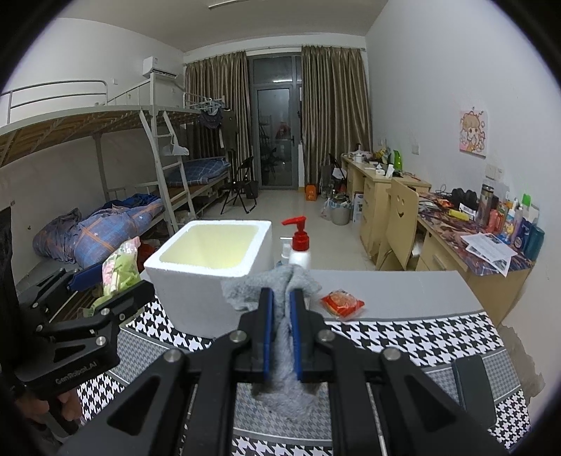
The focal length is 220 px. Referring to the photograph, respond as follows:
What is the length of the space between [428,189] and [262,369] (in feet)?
6.755

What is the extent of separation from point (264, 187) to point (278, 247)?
224.7 centimetres

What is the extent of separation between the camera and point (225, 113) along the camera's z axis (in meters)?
2.955

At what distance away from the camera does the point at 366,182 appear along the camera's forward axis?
1.861 m

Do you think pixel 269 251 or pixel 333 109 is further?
pixel 333 109

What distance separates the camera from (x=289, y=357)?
3.43 inches

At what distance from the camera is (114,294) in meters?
0.121

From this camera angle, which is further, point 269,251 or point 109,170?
point 109,170

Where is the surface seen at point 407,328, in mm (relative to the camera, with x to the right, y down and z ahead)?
(248, 175, 344)

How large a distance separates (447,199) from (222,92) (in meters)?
3.772

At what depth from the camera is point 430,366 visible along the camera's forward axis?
0.256m

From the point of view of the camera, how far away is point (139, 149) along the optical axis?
239.2 centimetres

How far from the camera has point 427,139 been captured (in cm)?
148.0

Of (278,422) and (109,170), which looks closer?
(278,422)

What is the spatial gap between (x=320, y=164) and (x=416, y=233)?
2823 mm

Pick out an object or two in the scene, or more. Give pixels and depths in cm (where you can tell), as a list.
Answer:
- grey fluffy towel [277, 291]: 12.5 cm
- box [210, 277]: 26.8 cm
- houndstooth table mat [403, 337]: 32.6 cm
- black phone [473, 386]
- red snack packet [342, 303]: 39.3 cm
- red-capped pump bottle [300, 246]: 33.5 cm

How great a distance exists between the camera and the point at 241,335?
0.257 feet

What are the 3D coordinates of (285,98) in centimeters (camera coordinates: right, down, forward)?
(8.3, -249.9, 325.0)
